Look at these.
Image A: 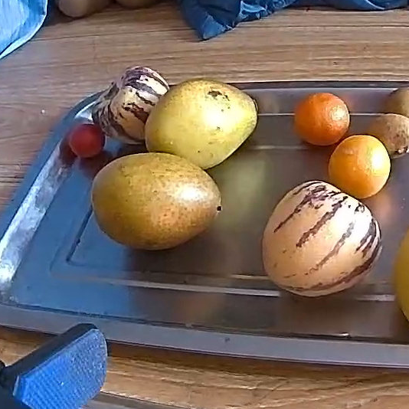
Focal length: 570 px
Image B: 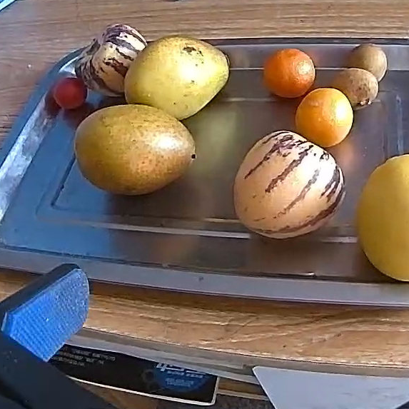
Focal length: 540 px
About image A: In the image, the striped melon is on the right.
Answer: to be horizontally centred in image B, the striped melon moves left.
